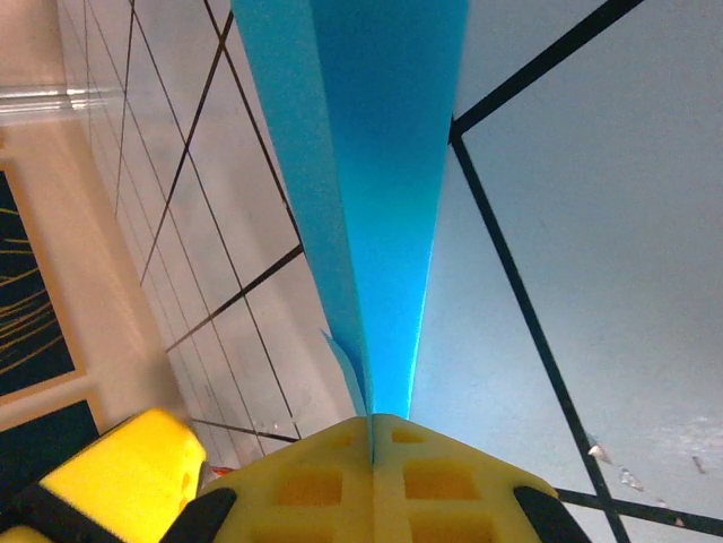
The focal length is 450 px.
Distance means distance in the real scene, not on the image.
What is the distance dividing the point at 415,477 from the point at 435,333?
0.075 metres

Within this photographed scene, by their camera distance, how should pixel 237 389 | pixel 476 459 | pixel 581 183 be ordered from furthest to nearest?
1. pixel 237 389
2. pixel 581 183
3. pixel 476 459

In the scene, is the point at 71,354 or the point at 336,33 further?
the point at 71,354

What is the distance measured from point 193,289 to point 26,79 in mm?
506

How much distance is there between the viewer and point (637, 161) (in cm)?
8.1

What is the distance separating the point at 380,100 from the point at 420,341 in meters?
0.078

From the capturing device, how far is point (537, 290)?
0.107 meters

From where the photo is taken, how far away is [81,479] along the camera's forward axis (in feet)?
0.544

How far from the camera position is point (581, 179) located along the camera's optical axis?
0.091 meters

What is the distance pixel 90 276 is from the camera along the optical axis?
0.659 m

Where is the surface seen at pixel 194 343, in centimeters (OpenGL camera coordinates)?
(-16.6, -6.7, -44.5)

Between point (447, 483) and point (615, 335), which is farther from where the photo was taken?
point (615, 335)

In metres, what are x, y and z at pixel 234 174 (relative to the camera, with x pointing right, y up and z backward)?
(-0.067, 0.054, -0.236)

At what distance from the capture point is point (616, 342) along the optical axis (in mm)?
95

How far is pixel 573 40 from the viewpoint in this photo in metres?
0.084

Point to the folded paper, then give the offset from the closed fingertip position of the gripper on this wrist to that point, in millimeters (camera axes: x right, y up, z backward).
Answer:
(379, 170), offset (3, 62, -25)

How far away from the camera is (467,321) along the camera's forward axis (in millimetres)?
129

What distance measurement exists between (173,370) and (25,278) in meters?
0.246
